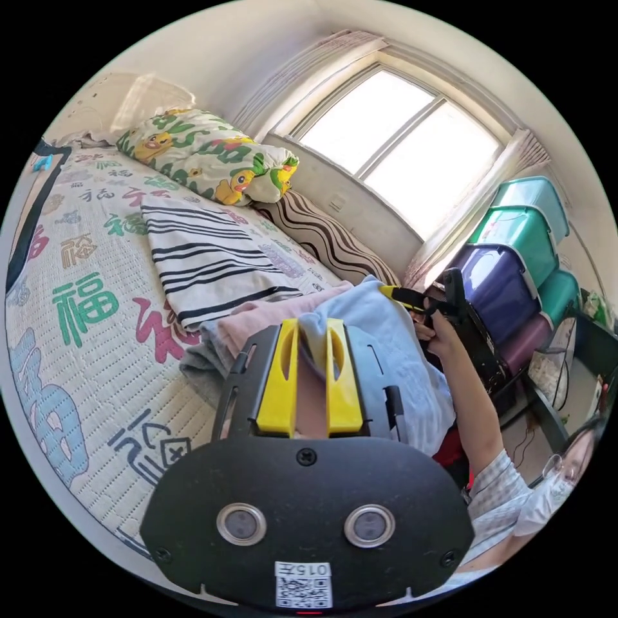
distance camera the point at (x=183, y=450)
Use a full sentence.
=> The point at (x=183, y=450) appears at a camera distance of 4.3 inches.
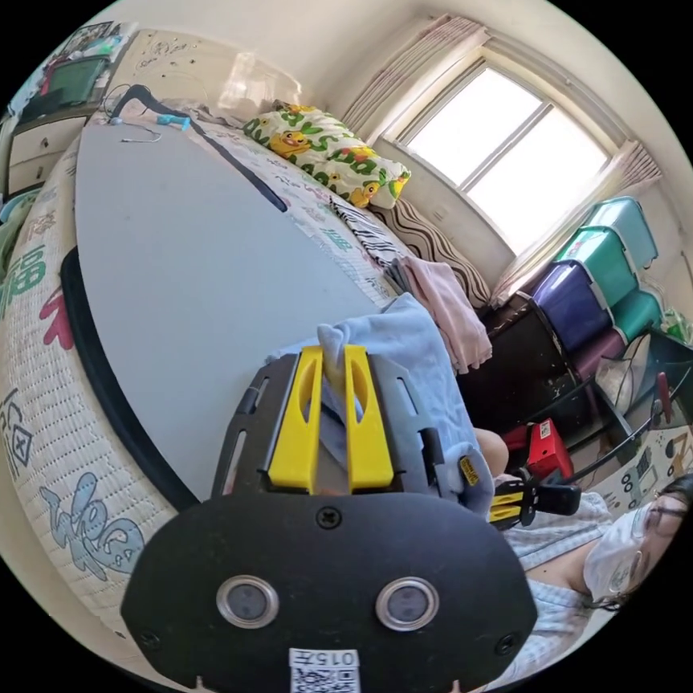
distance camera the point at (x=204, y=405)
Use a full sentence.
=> The point at (x=204, y=405) appears at a camera distance of 6.1 inches.
